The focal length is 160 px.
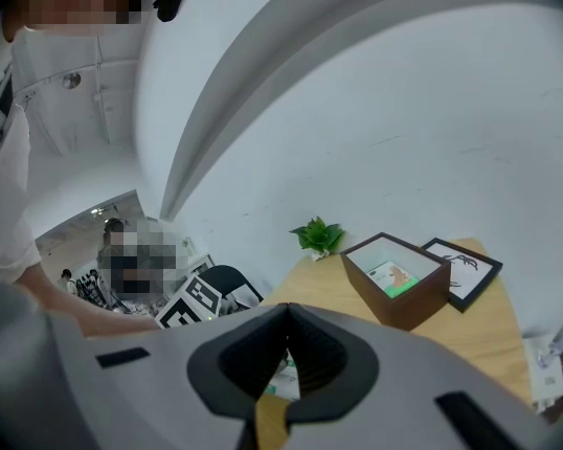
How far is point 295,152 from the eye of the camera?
1.707 feet

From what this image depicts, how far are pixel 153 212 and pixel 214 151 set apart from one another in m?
2.456

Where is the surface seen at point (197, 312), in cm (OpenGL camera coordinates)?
(-10.4, -10.7, -16.8)

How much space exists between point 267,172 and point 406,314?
2.081ft

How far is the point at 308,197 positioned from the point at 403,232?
337 millimetres

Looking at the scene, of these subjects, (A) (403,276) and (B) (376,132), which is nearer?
(A) (403,276)

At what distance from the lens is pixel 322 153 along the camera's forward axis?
18.17 inches

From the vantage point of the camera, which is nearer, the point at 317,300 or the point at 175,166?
the point at 317,300

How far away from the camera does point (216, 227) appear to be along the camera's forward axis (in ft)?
4.014

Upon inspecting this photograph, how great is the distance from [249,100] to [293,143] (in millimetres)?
279

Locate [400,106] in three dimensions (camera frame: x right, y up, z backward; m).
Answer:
(0.288, 0.294, -0.275)

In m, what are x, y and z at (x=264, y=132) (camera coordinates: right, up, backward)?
(-0.069, 0.361, -0.565)

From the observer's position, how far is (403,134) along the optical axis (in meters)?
0.301

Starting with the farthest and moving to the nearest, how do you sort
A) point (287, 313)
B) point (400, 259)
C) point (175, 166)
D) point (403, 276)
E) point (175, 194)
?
point (175, 194) → point (175, 166) → point (400, 259) → point (403, 276) → point (287, 313)

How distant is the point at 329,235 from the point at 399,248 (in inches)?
10.09

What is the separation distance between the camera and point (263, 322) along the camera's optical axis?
7.8 centimetres

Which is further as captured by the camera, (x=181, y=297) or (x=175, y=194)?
(x=175, y=194)

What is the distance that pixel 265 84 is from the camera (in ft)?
1.526

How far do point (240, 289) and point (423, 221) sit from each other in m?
1.620

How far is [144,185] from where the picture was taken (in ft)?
7.586

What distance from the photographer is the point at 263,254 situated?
3.053 feet

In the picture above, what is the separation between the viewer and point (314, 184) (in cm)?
52.8

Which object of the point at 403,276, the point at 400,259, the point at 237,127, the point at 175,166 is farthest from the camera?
the point at 175,166
